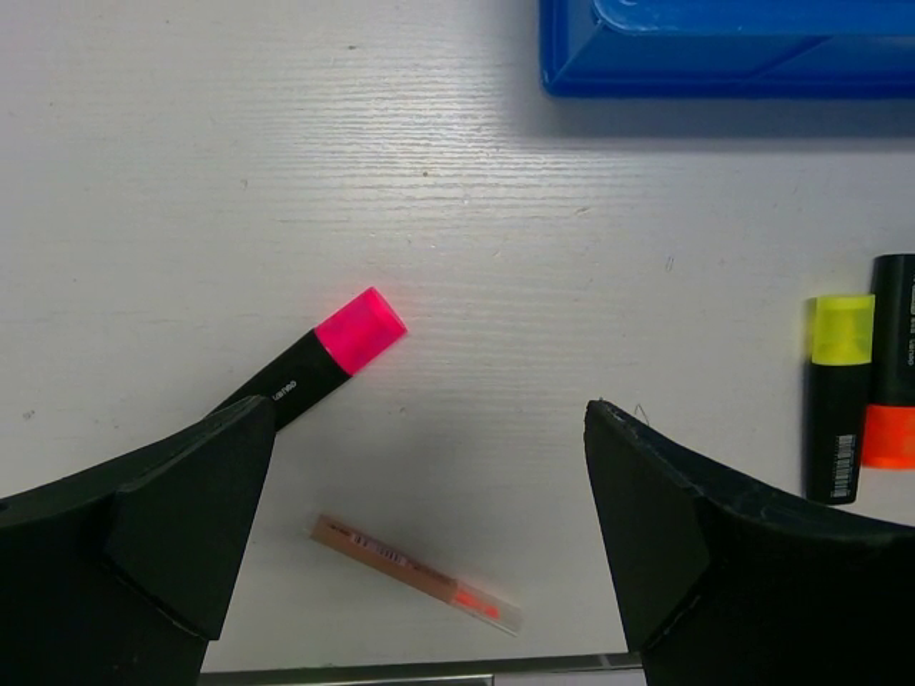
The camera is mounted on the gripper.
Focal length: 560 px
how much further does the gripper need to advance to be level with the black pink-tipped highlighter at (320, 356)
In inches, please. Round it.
3 inches
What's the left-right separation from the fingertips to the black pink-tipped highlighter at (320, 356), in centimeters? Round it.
left: 5 centimeters
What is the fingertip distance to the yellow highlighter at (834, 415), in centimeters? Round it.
23 centimeters
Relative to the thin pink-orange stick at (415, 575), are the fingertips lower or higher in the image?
higher
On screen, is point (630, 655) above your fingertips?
no
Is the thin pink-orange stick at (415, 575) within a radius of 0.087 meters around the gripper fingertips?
no
